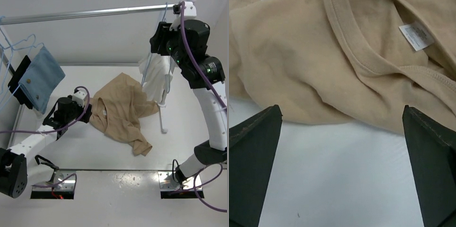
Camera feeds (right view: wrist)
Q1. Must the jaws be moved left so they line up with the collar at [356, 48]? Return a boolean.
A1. false

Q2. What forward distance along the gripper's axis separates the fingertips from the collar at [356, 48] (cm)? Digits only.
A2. 9.8

